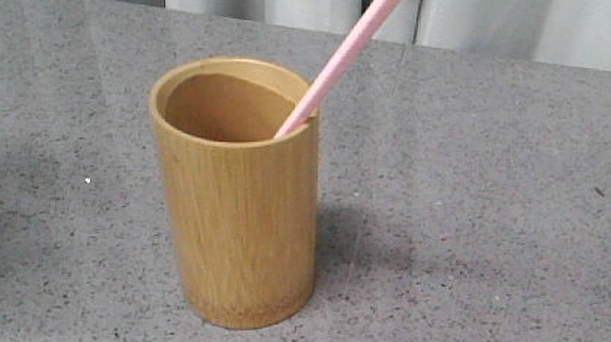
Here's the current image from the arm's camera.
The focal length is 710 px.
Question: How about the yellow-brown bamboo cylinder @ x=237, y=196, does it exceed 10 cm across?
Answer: no

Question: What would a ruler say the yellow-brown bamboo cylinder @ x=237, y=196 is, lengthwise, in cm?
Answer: 14.6 cm

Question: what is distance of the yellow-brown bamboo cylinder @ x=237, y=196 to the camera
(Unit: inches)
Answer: 13.2 in

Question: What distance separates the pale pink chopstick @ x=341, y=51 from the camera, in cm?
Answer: 30.4 cm

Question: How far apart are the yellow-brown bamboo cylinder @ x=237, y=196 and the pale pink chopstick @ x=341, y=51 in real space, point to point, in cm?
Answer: 8.5 cm

